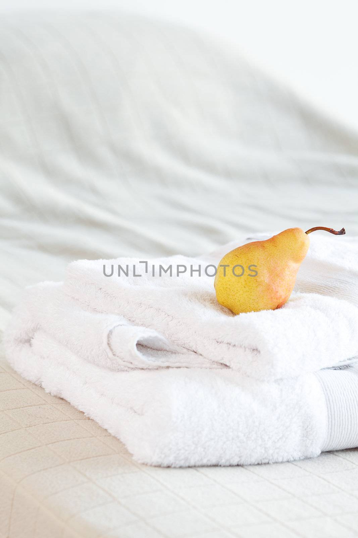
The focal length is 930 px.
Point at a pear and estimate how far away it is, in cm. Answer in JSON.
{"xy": [262, 271], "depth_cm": 78.6}
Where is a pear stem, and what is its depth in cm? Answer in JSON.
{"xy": [327, 230], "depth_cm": 81.2}
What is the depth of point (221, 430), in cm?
70.3
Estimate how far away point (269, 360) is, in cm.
71.6
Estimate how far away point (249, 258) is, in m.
0.79
